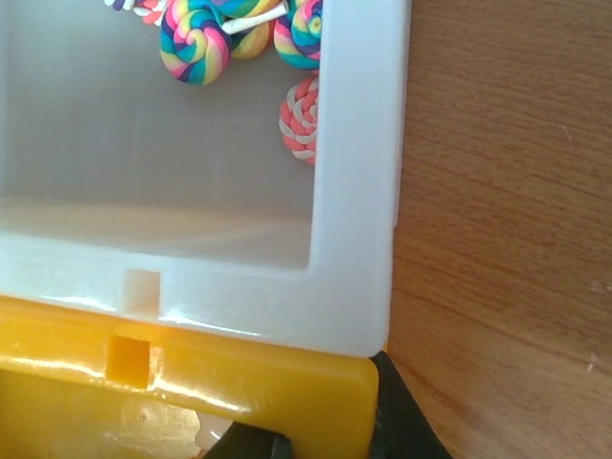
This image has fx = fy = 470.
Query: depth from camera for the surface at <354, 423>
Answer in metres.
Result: 0.065
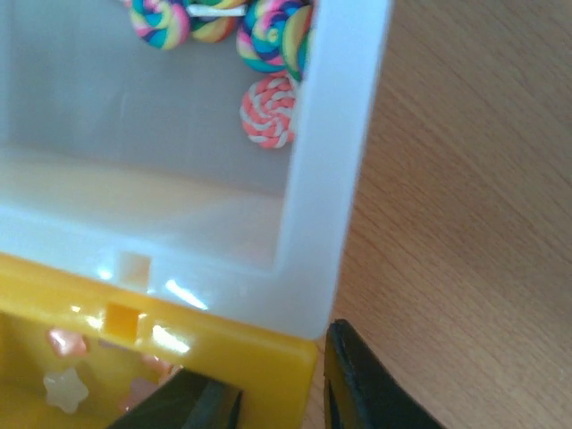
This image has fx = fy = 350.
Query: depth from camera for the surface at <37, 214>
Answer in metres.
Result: 0.067
